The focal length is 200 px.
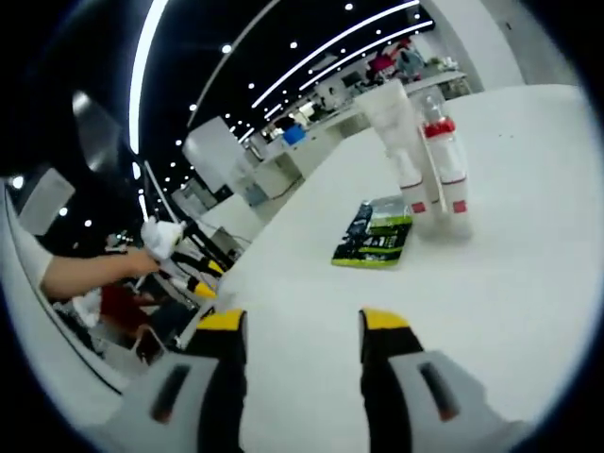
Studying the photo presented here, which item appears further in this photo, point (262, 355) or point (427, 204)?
point (262, 355)

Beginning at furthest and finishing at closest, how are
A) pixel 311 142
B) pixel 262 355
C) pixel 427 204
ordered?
pixel 311 142
pixel 262 355
pixel 427 204

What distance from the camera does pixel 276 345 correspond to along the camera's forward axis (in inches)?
8.80

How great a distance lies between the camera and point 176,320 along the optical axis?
1196 mm

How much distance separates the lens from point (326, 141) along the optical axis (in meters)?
2.53

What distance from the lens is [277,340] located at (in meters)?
0.23

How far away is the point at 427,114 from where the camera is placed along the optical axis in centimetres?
14.9

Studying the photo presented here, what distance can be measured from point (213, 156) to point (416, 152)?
446.6 cm

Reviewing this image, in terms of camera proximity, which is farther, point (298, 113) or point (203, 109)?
point (298, 113)

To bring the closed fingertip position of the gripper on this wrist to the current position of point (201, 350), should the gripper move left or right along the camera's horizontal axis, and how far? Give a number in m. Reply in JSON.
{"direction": "left", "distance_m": 0.054}

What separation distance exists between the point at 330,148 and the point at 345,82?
3.21m

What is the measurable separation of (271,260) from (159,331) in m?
1.32

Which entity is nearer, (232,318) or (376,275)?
(232,318)

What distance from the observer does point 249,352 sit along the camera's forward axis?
23.5 centimetres

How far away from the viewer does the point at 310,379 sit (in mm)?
159

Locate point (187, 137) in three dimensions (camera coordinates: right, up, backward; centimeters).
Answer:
(-275.9, 206.2, -378.3)

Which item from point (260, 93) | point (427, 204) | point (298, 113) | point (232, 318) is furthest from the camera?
point (298, 113)

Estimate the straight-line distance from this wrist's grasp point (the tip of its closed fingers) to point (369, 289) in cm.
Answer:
11.3

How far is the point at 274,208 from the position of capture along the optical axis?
342.0 cm

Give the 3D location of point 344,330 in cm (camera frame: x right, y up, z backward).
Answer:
(4.5, -11.7, -19.0)

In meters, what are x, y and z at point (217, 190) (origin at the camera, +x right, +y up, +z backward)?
(-2.020, 0.797, -4.301)

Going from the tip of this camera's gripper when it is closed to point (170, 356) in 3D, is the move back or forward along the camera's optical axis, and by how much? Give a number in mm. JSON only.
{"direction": "back", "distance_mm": 76}

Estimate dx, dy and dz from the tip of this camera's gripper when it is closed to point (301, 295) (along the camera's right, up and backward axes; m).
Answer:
(-0.014, -0.051, -0.152)

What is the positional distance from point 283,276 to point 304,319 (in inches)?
4.79

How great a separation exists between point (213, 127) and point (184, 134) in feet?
2.45

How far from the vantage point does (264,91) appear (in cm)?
434.9

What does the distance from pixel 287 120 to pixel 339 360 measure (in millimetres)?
4712
